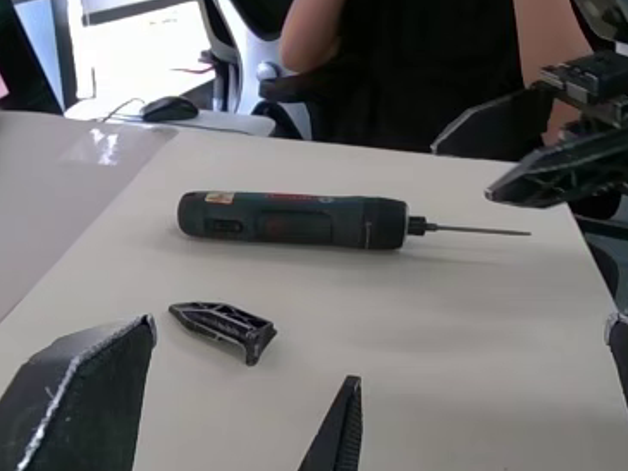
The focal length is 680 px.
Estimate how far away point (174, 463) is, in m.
0.322
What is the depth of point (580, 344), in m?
0.430
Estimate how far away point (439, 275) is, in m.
0.489
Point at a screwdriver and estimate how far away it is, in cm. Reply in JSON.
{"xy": [374, 224], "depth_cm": 50.3}
